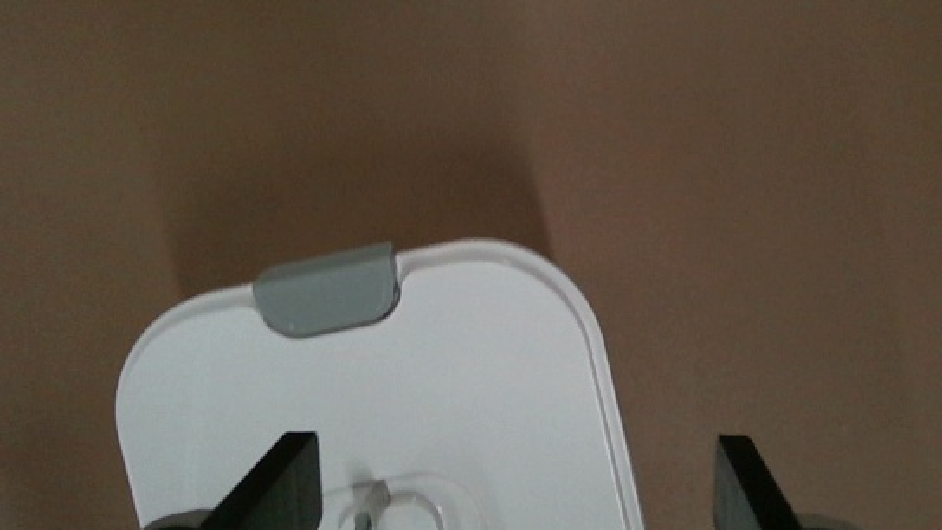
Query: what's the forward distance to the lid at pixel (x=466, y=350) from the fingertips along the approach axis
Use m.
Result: About 0.144 meters, forward only.
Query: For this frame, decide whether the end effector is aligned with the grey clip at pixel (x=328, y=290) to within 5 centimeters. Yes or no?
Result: No
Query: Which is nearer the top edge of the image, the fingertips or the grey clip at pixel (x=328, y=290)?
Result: The grey clip at pixel (x=328, y=290) is closer to the top edge than the fingertips.
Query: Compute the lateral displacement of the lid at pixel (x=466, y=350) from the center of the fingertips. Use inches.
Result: Looks like 1.3 inches left.
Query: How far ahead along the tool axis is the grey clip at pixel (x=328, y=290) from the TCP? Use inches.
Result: Estimated 5.5 inches.
